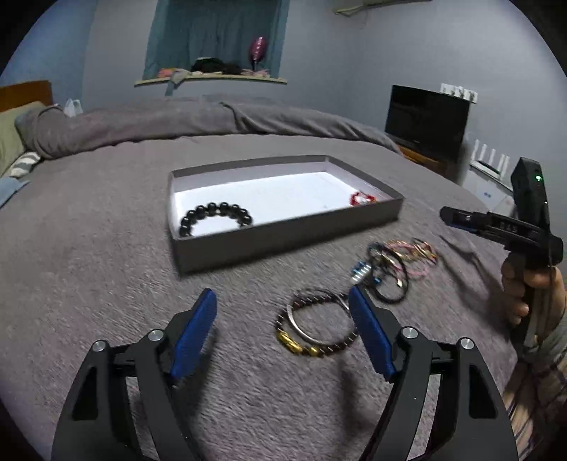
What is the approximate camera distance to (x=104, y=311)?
11.8 cm

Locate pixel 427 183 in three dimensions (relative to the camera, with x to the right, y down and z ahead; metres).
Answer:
(0.381, -0.134, 0.477)

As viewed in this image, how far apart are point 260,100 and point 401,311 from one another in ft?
4.474

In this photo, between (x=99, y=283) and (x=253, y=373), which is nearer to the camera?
(x=253, y=373)

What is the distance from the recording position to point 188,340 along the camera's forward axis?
74mm

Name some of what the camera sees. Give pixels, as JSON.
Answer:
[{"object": "thin silver bangle", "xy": [312, 319]}]

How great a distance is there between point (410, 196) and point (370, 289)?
29.4cm

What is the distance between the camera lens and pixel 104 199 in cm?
26.7

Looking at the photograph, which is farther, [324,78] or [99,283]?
[324,78]

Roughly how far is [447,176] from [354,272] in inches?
61.35

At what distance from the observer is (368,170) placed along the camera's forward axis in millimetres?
485

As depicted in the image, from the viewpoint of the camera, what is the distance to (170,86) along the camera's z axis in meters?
1.571

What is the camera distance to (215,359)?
0.368 ft

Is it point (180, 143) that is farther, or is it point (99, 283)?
point (180, 143)

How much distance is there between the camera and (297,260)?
0.650 feet

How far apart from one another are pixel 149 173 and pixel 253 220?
0.277m

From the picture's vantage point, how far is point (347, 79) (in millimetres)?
2019

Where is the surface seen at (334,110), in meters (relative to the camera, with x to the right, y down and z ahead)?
(0.626, -1.540, 2.359)
